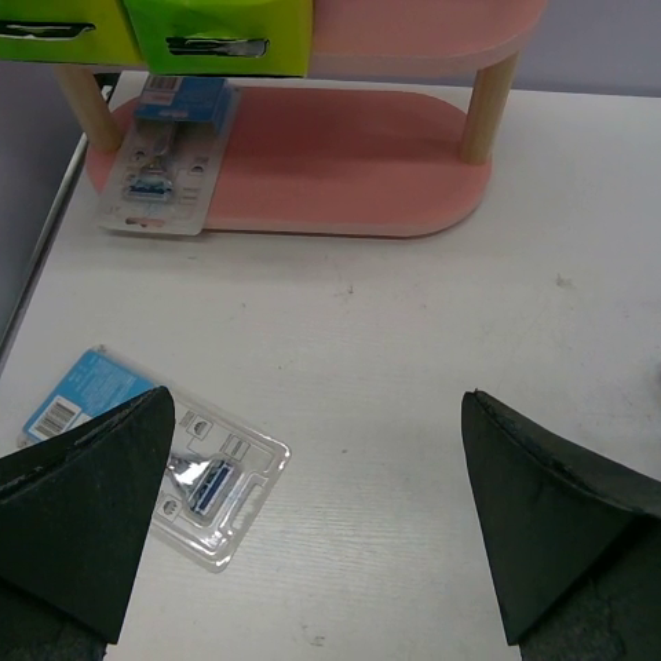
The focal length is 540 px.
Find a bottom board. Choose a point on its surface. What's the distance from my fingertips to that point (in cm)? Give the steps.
Where the fingertips would meet: pixel (319, 399), depth ≈ 14.9 cm
Bottom board: pixel (320, 161), depth ≈ 51.8 cm
Forward = object depth − fingertip depth = 51.8 − 14.9 = 36.9 cm
Right of the fingertips ≈ -1.1 cm
Down from the fingertips ≈ -18.5 cm
Distance = √(forward² + right² + down²) = √(36.9² + (-1.1)² + (-18.5)²) = 41.3 cm
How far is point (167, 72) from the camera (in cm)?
32.6
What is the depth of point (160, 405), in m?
0.139
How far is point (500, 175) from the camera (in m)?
0.545
